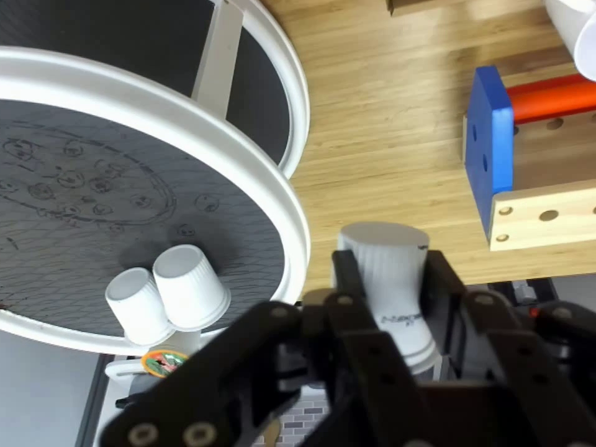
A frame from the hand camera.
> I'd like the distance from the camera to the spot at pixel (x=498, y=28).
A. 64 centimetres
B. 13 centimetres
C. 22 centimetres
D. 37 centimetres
D.
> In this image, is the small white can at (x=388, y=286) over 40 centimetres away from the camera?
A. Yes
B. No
B.
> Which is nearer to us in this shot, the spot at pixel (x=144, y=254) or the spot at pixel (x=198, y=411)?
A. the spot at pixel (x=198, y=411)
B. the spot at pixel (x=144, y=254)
A.
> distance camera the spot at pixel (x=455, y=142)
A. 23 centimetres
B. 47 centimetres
B.
